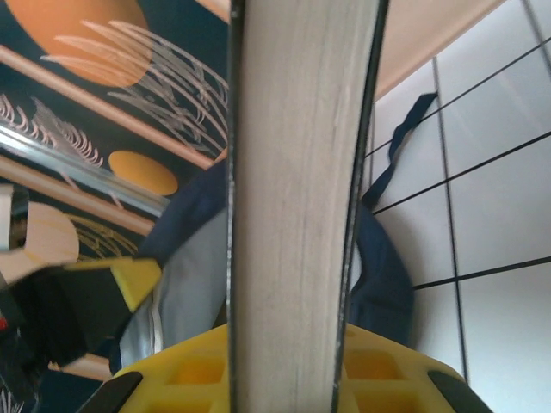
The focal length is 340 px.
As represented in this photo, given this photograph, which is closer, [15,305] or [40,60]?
[15,305]

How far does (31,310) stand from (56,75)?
23.07 inches

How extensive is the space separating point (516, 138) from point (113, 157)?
0.807 meters

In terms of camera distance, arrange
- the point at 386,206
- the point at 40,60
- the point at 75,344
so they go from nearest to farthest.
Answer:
the point at 75,344 < the point at 386,206 < the point at 40,60

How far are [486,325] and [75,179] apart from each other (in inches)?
36.17

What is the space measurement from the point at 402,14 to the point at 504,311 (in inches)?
14.73

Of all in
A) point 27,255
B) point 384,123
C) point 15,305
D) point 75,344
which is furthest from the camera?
point 27,255

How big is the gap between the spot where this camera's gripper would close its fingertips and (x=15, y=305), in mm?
182

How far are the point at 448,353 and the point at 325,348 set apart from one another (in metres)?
0.247

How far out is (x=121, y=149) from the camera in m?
0.786

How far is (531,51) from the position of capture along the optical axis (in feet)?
1.005

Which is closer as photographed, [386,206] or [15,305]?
[15,305]

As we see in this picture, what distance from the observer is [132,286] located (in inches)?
9.40

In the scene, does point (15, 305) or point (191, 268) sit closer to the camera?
point (15, 305)

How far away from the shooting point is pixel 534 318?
0.702 feet

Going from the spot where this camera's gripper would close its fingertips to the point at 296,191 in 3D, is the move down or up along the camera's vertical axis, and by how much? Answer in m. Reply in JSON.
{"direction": "up", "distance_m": 0.037}

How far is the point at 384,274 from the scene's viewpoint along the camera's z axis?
1.047 feet

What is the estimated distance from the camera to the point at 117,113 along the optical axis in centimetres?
68.4

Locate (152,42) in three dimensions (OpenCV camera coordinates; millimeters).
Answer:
(-193, -265, 533)

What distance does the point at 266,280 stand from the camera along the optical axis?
5.1 cm

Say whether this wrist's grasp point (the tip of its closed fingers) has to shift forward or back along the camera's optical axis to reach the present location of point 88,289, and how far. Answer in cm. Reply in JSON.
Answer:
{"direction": "forward", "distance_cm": 13.4}

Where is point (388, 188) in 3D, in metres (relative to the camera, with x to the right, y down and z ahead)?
(0.130, -0.024, 0.389)

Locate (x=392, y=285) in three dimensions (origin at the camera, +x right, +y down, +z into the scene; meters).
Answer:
(0.107, 0.069, 0.311)

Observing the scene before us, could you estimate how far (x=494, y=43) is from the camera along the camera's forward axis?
347 mm

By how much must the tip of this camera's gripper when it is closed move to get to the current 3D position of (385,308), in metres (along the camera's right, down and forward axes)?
(0.094, 0.052, 0.204)

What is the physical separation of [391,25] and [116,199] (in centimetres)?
76.5

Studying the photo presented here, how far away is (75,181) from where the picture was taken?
0.861 m
